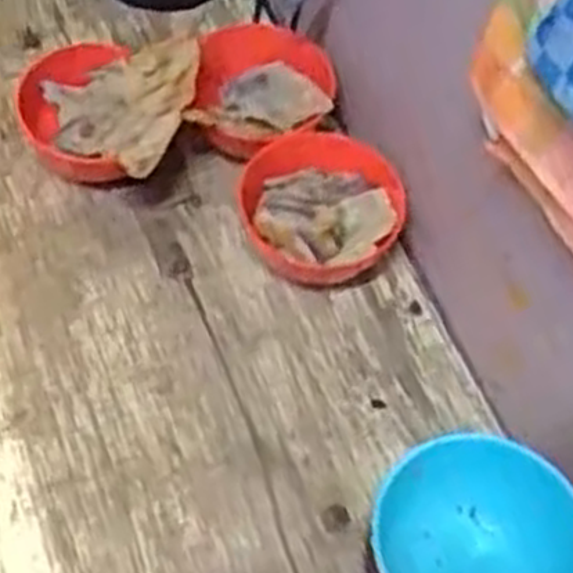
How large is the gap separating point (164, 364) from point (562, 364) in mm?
250

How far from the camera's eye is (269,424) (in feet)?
2.350

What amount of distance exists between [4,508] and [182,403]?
12.9 cm

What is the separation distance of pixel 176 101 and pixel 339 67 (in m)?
0.132

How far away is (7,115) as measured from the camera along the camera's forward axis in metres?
0.810

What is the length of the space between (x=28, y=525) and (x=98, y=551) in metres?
0.045

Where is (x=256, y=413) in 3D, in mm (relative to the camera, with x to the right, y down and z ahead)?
(-20, 81, 726)

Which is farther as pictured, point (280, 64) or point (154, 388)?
point (280, 64)

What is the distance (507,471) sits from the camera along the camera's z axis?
629mm

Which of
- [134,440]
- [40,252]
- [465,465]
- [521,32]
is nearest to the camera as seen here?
[521,32]

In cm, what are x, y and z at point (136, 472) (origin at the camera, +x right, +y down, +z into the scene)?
(-9.2, 11.4, 68.7)

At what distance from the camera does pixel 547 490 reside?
2.061 feet

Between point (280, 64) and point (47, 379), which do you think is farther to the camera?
point (280, 64)

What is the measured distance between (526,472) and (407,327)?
0.543ft

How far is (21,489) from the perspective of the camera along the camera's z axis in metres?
0.672

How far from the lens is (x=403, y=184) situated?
782 mm

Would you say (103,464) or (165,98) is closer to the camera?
(103,464)

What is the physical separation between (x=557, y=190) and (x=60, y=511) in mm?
346

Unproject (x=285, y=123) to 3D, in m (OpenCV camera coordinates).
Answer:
(0.000, -0.115, 0.786)

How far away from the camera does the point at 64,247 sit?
0.770 m

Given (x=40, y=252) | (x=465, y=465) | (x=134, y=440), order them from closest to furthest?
(x=465, y=465)
(x=134, y=440)
(x=40, y=252)

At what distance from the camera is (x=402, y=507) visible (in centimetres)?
62.4

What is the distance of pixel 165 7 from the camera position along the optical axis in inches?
35.99
